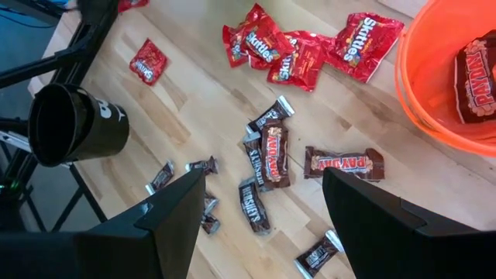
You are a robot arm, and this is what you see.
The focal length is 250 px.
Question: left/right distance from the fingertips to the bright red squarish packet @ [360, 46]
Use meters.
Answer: Right 0.132 m.

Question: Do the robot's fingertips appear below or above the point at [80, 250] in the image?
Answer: Above.

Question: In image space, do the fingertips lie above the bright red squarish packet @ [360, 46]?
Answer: No.

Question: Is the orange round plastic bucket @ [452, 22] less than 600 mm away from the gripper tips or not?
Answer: Yes.

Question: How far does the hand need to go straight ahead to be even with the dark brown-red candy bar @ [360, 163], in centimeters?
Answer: 17.3 cm.

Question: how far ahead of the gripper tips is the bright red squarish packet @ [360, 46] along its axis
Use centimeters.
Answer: 23.9 cm.

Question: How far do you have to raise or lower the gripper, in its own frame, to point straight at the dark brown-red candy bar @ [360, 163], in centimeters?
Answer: Down 7.9 cm.

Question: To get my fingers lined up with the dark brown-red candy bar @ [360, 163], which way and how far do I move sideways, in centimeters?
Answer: Right 12.5 cm.

